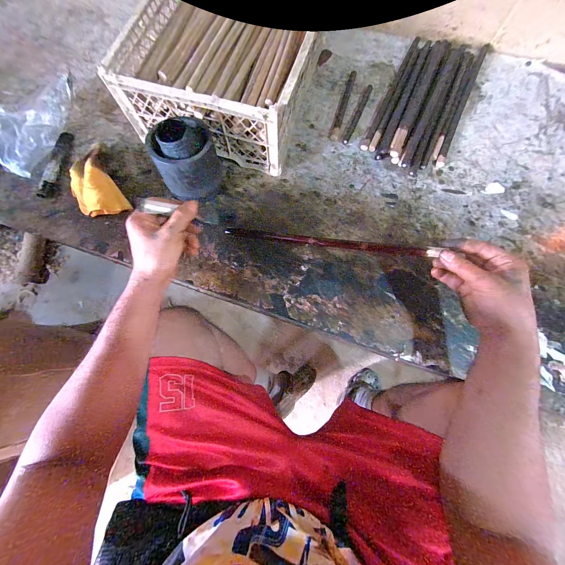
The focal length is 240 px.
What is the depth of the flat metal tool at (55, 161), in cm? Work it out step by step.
Edge pixels: (69, 132), (43, 198)
Actual size across the view ≈ 14.3 cm
Apparent size = √((69 - 43)² + (198 - 132)²) = 71 px
Distance = focal length × actual size / apparent size = 240 × 14.3 / 71 = 48.3 cm
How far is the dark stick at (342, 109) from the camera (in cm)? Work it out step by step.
Edge pixels: (352, 70), (332, 139)
Actual size across the view ≈ 16.0 cm
Apparent size = √((352 - 332)² + (139 - 70)²) = 72 px
Distance = focal length × actual size / apparent size = 240 × 16.0 / 72 = 53.3 cm
